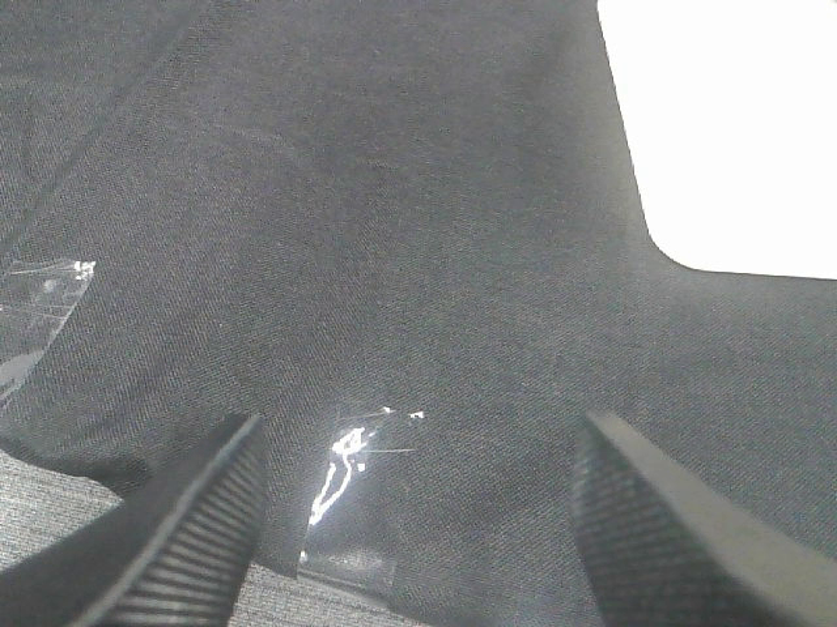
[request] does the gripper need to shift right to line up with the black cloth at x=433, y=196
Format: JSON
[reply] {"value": true}
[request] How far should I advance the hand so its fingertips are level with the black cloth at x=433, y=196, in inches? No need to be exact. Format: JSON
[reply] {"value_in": 13}
